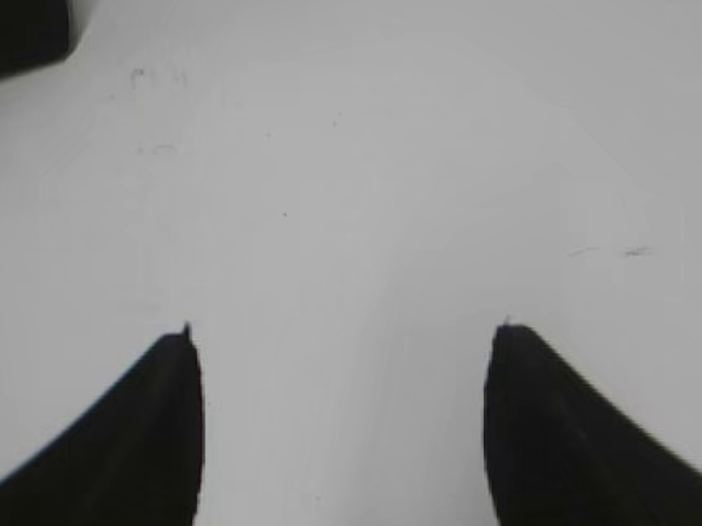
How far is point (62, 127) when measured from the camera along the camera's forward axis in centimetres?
42.2

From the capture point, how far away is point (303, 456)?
1.063ft

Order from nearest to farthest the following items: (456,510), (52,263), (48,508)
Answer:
(48,508), (456,510), (52,263)

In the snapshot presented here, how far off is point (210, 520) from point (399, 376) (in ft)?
0.310

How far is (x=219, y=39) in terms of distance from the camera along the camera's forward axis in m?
0.458

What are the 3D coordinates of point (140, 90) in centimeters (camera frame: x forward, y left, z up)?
(43.7, 11.5, 9.5)

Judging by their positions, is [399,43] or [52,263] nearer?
[52,263]

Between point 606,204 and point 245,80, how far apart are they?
0.204 meters

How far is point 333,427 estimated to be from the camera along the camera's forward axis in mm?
331

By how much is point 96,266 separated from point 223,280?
0.060 metres

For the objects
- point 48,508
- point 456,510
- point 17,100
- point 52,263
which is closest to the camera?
point 48,508

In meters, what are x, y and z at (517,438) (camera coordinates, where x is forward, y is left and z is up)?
(0.105, -0.022, -0.023)

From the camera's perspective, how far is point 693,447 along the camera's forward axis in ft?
1.066

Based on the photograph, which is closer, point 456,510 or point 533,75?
point 456,510

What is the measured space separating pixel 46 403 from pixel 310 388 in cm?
11.0

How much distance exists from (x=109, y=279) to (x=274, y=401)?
3.93 inches

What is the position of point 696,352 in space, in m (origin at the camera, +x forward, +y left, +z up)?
(0.347, -0.149, -0.038)

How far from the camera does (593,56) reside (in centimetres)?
44.8

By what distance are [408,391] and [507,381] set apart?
0.234 meters

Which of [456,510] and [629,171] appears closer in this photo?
[456,510]

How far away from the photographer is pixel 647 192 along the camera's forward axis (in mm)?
395

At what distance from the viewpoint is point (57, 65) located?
1.469 ft

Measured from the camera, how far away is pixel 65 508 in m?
0.075
